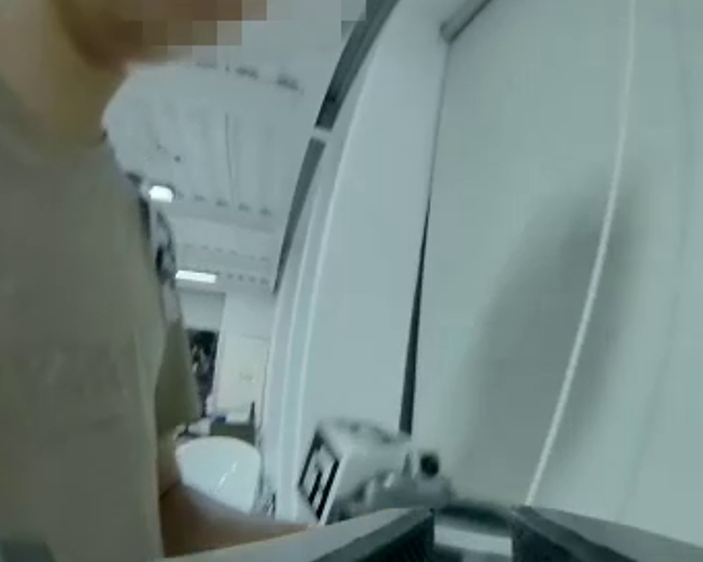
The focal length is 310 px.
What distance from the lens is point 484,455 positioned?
39.1cm

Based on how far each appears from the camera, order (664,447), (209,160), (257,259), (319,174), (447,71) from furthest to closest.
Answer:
(257,259), (209,160), (319,174), (447,71), (664,447)

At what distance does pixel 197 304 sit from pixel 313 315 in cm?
634.2

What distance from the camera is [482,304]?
1.588 feet

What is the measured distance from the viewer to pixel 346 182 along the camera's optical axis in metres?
0.776

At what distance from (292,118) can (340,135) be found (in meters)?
0.321

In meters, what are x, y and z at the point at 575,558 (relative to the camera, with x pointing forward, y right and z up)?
(0.037, 0.044, -0.059)

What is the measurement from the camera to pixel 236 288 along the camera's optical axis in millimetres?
6511

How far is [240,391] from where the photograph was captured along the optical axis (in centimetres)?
528.4

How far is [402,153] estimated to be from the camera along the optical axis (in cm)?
83.6

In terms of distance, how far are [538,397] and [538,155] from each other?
1.228ft

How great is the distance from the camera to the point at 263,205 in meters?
3.519

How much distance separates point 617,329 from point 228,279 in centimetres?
665.4

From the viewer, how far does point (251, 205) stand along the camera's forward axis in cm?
353.4

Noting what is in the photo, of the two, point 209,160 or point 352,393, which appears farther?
point 209,160

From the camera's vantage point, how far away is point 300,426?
2.069 ft

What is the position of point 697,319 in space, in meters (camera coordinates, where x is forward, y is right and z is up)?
(0.161, 0.291, -0.015)

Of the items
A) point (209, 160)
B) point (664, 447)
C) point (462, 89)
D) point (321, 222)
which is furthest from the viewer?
point (209, 160)

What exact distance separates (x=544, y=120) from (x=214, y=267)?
5.752 meters

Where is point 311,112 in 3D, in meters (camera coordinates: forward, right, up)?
(1.788, -0.260, 0.931)

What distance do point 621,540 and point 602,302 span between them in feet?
1.037

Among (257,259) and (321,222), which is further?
(257,259)

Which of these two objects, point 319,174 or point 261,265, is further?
point 261,265
